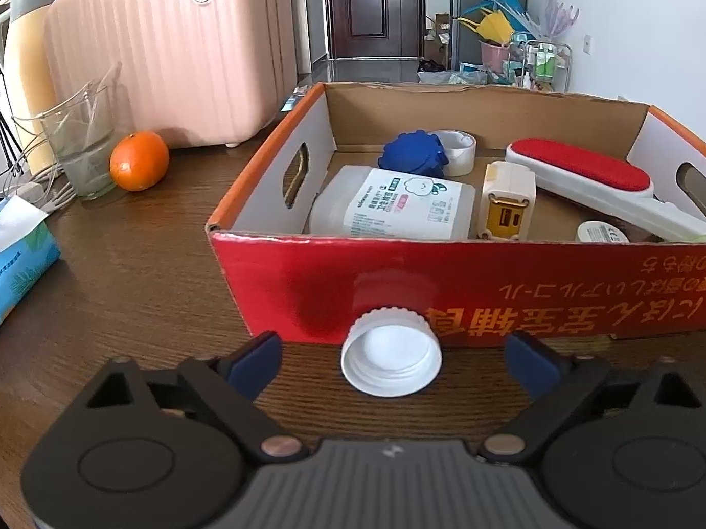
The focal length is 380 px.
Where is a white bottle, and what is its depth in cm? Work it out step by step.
Location: (365, 202)
Edge pixels: (315, 199), (472, 206)
Size in pixels = √((472 − 315)² + (206 − 199)²) = 157 px
True size ≈ 8.7 cm
Depth = focal length × true size ÷ size in pixels = 380 × 8.7 ÷ 157 = 21.1 cm
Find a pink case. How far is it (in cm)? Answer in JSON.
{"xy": [194, 17], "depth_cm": 28.0}
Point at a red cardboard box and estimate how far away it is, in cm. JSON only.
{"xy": [296, 284], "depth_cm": 15.5}
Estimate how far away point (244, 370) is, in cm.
10.4
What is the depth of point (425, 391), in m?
0.166
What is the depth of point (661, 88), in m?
0.927
